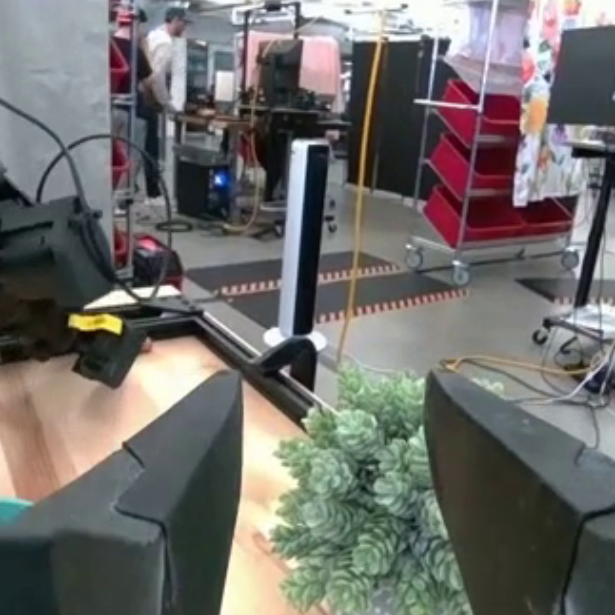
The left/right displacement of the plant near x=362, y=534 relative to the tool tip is 2.7 centimeters right.
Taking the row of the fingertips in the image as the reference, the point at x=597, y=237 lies above it.
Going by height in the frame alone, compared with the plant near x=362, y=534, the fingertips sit higher.
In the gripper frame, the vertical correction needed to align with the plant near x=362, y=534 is 13.2 centimeters down.
